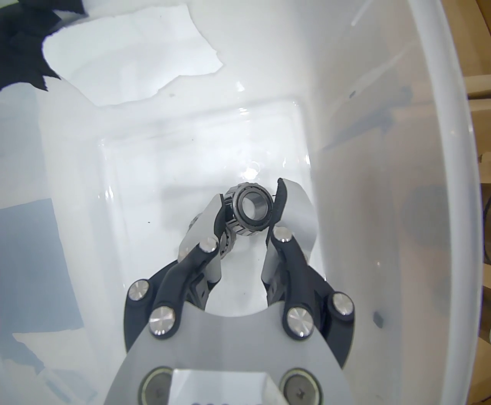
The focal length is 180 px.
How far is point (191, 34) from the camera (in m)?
0.073
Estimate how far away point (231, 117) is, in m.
0.144
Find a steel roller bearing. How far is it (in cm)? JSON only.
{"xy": [243, 223], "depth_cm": 11.6}
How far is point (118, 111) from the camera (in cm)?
12.5
